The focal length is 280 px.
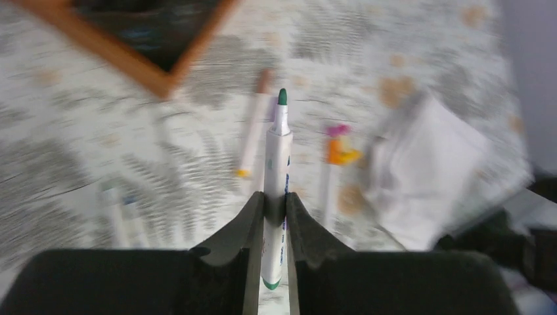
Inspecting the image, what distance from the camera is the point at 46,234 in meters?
0.219

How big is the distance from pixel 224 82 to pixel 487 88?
0.488 meters

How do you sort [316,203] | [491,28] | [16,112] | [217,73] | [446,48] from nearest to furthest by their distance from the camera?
[16,112], [217,73], [316,203], [446,48], [491,28]

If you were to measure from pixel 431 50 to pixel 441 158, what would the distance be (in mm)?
178

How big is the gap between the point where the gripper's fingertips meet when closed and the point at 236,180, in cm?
14.7

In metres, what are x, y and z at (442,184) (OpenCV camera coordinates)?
(0.230, 0.034, 0.397)

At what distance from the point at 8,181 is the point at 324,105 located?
303mm

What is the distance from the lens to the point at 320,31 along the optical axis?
1.138ft

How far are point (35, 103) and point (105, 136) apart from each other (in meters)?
0.053

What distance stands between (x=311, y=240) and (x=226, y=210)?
21.3 centimetres

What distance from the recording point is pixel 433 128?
0.387m

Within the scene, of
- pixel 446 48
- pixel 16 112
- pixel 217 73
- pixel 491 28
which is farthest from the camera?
pixel 491 28

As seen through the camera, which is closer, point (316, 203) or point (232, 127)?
point (232, 127)

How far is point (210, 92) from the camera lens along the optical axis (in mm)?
282

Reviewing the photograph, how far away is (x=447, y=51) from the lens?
1.509 feet

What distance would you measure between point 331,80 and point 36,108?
29.3 cm

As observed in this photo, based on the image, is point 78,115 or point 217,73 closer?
point 78,115

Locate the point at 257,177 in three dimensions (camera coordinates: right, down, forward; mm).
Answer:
(-23, 19, 301)

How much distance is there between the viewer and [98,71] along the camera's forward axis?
0.785ft

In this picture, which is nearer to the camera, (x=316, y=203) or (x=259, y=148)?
(x=259, y=148)

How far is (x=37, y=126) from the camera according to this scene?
0.220m

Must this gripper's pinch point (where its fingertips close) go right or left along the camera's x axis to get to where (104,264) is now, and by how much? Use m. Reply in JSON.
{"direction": "left", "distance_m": 0.018}

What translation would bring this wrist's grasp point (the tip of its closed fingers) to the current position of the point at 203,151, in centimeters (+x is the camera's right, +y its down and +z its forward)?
(-7.1, -2.7, 12.7)

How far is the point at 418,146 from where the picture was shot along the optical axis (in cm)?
38.0

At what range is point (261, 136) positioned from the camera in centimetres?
30.2

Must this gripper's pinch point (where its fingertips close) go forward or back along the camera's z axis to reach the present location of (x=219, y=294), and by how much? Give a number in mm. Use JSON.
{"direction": "back", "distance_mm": 98}

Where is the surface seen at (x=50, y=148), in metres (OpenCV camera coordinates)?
(-0.183, -0.009, 0.223)
